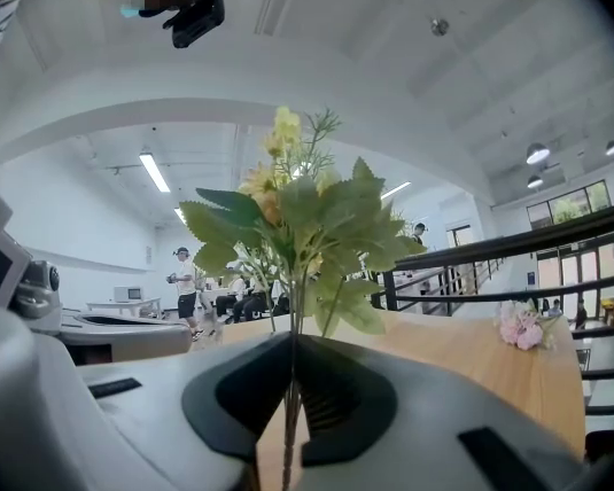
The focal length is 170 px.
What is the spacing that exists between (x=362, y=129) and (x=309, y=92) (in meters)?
0.53

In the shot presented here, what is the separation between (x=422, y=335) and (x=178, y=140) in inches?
138.95

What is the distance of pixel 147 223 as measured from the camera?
13.386ft

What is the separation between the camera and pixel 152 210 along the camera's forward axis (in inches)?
153.66

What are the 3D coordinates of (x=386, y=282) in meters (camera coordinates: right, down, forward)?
(0.507, 0.239, 1.052)

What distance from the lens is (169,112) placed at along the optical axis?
0.74 m

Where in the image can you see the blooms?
[298,225]

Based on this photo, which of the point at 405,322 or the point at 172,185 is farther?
the point at 172,185

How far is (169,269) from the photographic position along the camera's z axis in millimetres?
4594

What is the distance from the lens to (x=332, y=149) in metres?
3.27

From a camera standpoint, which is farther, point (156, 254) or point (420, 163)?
point (156, 254)

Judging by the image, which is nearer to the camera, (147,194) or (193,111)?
(193,111)

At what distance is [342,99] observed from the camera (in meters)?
1.25

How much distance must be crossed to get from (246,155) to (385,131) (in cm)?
254.5

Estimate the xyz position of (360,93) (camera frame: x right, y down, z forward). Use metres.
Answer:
(0.571, -1.546, 1.397)

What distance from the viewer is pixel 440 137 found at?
7.200 ft

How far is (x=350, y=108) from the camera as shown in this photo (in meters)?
1.27

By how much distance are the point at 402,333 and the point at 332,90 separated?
181.8 centimetres
